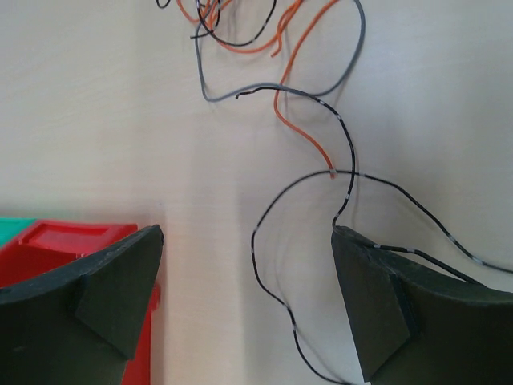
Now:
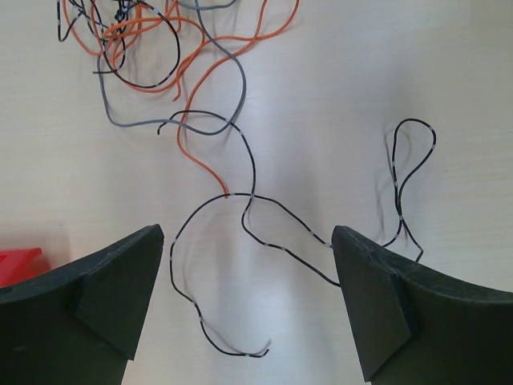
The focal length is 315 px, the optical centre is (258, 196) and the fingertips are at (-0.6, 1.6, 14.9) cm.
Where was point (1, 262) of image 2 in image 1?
[102, 234]
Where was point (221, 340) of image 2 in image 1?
[318, 359]
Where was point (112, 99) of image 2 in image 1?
[209, 68]
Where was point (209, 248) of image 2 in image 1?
[305, 239]
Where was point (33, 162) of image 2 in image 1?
[139, 140]
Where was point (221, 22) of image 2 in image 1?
out of view
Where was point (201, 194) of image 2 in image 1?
[299, 171]
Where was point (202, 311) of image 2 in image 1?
[296, 318]
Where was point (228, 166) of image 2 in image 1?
[335, 135]
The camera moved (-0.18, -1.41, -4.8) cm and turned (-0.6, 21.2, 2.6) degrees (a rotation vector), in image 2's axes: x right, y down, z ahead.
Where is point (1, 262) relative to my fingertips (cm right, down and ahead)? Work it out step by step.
Same point in image 1: (102, 234)
Lens distortion: small
Corrected for the turn = (102, 234) rotated by (0.6, -21.2, -2.6) degrees = (-83, 255)
Shift in x = -83 - 1 = -84 px
Pixels from centre = -83 - 258 = -341 px
Depth = (focal length × move right - pixels from centre × move ahead) / shift = (315 × (-0.18) - (-341) × (-4.8)) / (-84) = (-56.7 - 1636.8) / (-84) = -1693.5 / (-84) = 20.2 cm
Right of the camera ≈ -16.8 cm
Down from the camera ≈ 4.3 cm
From the fingertips = (right, down, depth) - fingertips = (-16.8, 4.3, 20.2) - (-0.6, 1.6, 14.9) = (-16.2, 2.7, 5.3) cm
Between the fingers? no
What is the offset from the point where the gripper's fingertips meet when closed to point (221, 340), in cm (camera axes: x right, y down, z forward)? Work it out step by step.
Same point in image 1: (318, 359)
Lens distortion: small
Corrected for the turn = (318, 359) rotated by (0.6, -21.2, -2.6) degrees = (207, 354)
Shift in x = 207 - 221 = -14 px
Pixels from centre = 207 - 258 = -51 px
Depth = (focal length × move right - pixels from centre × move ahead) / shift = (315 × (-0.18) - (-51) × (-4.8)) / (-14) = (-56.7 - 244.8) / (-14) = -301.5 / (-14) = 21.5 cm
Right of the camera = (x - centre x) × depth / focal length = (221 - 258) × 21.5 / 315 = -2.5 cm
Down from the camera = (y - centre y) × depth / focal length = (340 - 196) × 21.5 / 315 = 9.8 cm
From the fingertips = (right, down, depth) - fingertips = (-2.5, 9.8, 21.5) - (-0.6, 1.6, 14.9) = (-1.9, 8.2, 6.6) cm
Between the fingers? no
